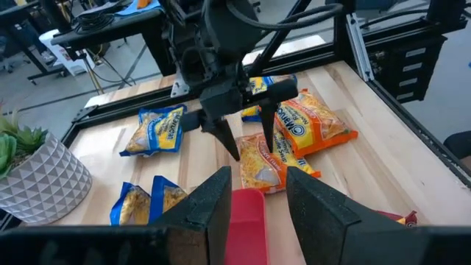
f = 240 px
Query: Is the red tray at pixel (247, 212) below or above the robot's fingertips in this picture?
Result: Below
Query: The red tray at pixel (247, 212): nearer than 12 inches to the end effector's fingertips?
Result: Yep
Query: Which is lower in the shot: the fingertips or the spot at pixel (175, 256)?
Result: The spot at pixel (175, 256)
